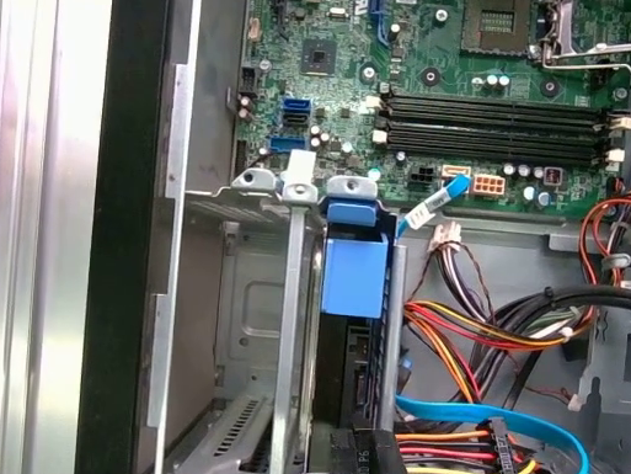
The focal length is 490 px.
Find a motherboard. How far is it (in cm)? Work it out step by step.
Position in the image: (400, 70)
Endpoints: (241, 81), (630, 90)
Apparent size = sqrt((630 - 241)^2 + (90 - 81)^2) = 389 px
Physical size: about 24.3 cm
Depth = focal length * physical size / apparent size = 490 * 24.3 / 389 = 30.6 cm
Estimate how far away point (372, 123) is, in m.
0.305
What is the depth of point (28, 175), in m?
0.332
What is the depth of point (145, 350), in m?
0.157
